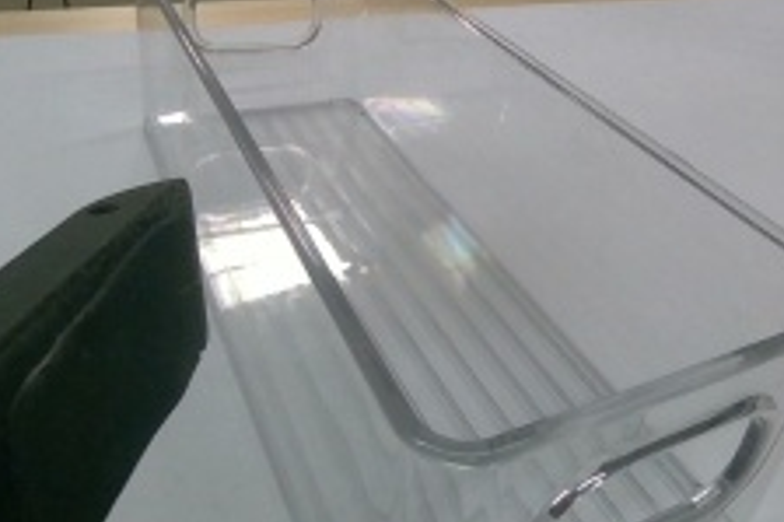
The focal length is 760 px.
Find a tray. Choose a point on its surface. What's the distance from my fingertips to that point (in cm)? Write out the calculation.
Where the fingertips would meet: at (538, 210), depth ≈ 11.4 cm
Tray: at (526, 327), depth ≈ 23.6 cm
Ahead = object depth - fingertip depth = 23.6 - 11.4 = 12.2 cm
Right of the fingertips ≈ 0.7 cm
Down from the fingertips ≈ 4.4 cm
Total distance = √(ahead² + right² + down²) = √(12.2² + 0.7² + 4.4²) = 13.0 cm
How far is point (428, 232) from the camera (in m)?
0.273
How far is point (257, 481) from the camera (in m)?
0.183
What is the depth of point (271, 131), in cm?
32.4
